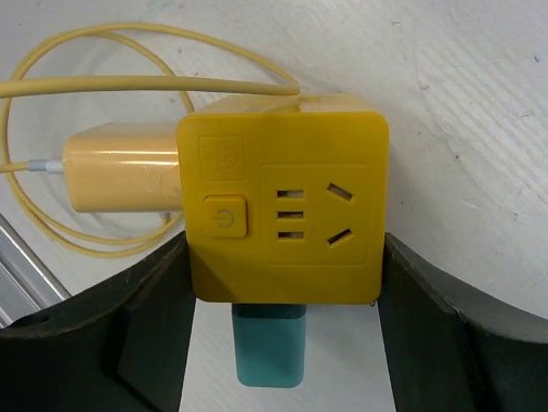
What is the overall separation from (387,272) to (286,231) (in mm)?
32

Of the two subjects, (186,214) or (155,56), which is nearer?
(186,214)

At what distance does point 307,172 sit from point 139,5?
0.145m

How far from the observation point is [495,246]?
178 mm

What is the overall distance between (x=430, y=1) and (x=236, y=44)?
8.6 centimetres

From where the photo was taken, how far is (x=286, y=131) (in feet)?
0.377

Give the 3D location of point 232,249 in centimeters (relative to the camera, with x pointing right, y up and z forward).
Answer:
(-1.2, -1.3, 12.7)

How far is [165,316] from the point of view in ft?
0.354

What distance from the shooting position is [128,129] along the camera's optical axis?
153 millimetres

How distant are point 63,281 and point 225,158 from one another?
0.174 meters

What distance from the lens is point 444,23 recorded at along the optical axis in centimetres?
16.9

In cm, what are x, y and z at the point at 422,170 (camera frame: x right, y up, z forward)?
(6.4, 1.5, 18.1)

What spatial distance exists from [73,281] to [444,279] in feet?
0.697

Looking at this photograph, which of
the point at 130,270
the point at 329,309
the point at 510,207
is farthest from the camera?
the point at 329,309

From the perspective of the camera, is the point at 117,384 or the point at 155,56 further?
the point at 155,56

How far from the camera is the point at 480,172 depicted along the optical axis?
0.572 ft

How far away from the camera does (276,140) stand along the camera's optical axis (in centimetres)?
11.6

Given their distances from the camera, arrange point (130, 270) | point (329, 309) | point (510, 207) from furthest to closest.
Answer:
1. point (329, 309)
2. point (510, 207)
3. point (130, 270)

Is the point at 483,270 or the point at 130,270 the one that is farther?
the point at 483,270

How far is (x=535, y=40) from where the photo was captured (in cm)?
16.0

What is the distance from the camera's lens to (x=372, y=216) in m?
0.120

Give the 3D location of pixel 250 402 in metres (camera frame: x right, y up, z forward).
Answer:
(-0.012, -0.102, 0.225)
